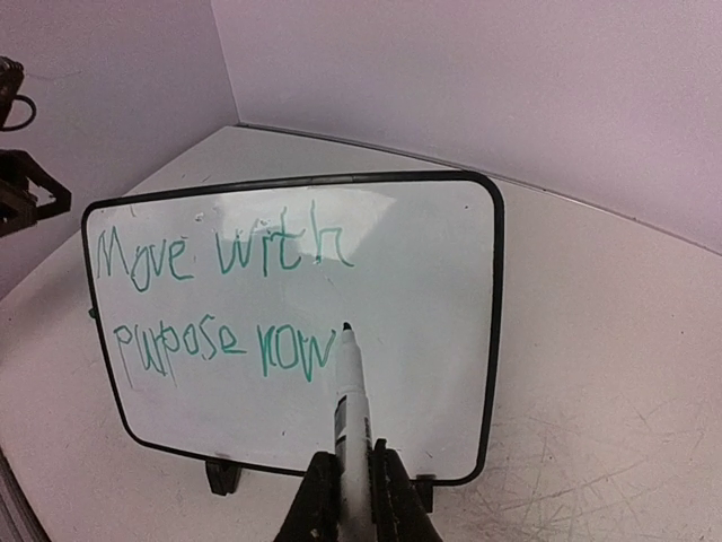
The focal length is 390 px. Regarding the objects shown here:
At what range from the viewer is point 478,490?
0.260 meters

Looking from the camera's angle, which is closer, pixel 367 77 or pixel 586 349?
pixel 586 349

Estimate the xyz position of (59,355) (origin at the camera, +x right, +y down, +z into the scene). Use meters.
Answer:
(-0.376, 0.106, 0.394)

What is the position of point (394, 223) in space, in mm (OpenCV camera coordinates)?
(23, -27, 209)

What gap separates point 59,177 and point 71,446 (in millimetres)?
486

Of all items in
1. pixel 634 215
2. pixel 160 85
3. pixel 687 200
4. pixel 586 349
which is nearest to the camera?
pixel 586 349

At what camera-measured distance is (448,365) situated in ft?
0.734

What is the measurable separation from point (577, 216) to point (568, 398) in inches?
11.12

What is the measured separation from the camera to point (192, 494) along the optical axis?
10.87 inches

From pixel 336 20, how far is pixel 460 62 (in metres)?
0.226

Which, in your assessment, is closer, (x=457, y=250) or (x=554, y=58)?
(x=457, y=250)

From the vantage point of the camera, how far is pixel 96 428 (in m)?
0.322

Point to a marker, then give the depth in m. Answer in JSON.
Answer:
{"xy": [352, 407], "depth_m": 0.100}

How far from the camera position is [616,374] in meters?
0.308

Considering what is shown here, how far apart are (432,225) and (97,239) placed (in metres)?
0.234

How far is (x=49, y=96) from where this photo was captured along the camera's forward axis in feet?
1.552

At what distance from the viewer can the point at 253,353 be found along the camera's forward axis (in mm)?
244

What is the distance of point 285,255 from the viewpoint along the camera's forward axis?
0.733 feet
